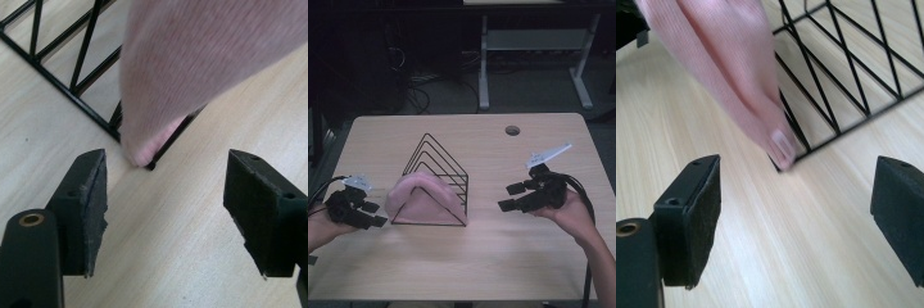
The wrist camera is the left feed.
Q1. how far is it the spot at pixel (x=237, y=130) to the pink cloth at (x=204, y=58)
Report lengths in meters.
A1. About 0.113 meters.

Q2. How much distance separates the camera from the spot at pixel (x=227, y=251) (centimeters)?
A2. Approximately 16.3 centimeters.

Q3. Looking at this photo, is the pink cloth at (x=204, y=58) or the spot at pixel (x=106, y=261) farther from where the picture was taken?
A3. The spot at pixel (x=106, y=261) is the farther one.

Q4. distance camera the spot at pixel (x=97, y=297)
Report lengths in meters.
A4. Estimated at 0.147 meters.

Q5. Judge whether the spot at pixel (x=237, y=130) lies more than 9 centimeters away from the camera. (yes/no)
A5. yes

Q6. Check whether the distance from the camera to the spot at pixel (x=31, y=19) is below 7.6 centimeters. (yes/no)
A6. no

